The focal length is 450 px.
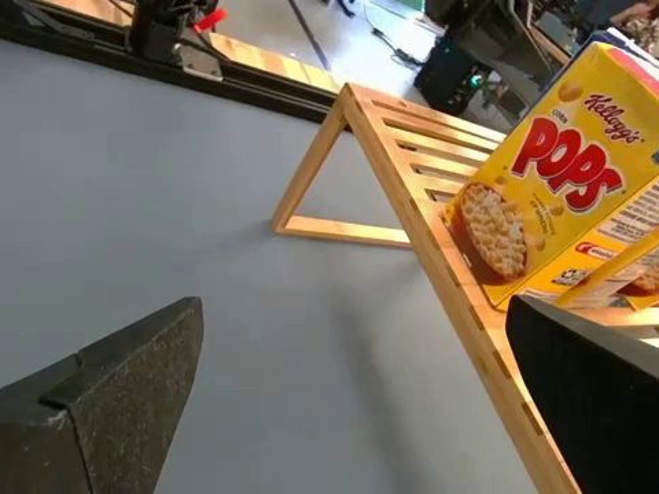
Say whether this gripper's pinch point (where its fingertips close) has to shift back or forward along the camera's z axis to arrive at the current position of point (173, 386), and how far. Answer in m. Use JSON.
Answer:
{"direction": "back", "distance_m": 0.020}

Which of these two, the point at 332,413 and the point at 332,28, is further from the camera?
the point at 332,28

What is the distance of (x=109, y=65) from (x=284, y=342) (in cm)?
37.8

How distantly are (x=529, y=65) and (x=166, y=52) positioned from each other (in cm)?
39.9

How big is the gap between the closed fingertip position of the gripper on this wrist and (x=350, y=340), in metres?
0.301

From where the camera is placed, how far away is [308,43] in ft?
9.301

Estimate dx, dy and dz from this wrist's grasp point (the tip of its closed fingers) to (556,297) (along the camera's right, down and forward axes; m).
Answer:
(0.112, 0.009, 0.128)

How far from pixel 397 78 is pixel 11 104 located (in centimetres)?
313.3

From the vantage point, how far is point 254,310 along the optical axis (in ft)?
1.226

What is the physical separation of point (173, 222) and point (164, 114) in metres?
0.165

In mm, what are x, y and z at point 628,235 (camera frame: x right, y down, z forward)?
(137, -5, 204)

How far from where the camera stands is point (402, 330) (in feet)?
1.460

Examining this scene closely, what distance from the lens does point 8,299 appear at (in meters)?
0.284

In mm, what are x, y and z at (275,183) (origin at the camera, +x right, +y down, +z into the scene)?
(-62, -72, 503)

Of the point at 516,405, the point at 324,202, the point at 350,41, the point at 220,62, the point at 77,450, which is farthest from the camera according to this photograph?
the point at 350,41

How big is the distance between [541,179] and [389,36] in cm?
385.8

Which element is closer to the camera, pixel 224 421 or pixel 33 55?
pixel 224 421

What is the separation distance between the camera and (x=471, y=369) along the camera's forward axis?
1.489 ft

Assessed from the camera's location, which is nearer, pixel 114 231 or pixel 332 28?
pixel 114 231

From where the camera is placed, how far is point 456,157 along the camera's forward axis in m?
0.359

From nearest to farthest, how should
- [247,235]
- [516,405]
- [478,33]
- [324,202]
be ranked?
[516,405] → [478,33] → [247,235] → [324,202]

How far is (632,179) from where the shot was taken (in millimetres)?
185

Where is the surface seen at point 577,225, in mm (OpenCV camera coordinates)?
(112, -10, 202)

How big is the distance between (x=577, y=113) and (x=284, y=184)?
0.347 metres

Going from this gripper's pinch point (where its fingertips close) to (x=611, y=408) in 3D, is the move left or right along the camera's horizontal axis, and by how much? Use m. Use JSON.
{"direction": "right", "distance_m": 0.038}

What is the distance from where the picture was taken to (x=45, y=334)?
0.282 m

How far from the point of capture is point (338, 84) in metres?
0.765
